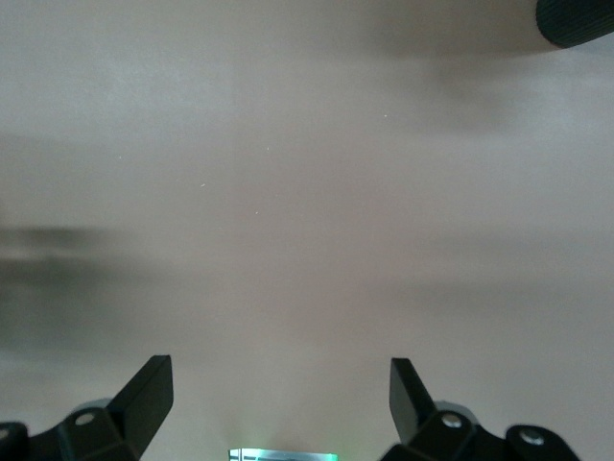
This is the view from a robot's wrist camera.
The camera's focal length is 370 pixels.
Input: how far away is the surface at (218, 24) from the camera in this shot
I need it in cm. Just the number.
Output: 50.3
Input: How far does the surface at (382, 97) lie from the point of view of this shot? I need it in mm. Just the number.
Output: 516
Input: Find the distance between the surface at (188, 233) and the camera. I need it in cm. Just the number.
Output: 57.5
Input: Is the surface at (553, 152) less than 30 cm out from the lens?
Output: no
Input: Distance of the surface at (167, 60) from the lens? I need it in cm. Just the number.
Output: 51.7
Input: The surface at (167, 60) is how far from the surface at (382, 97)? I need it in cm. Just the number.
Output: 30.5
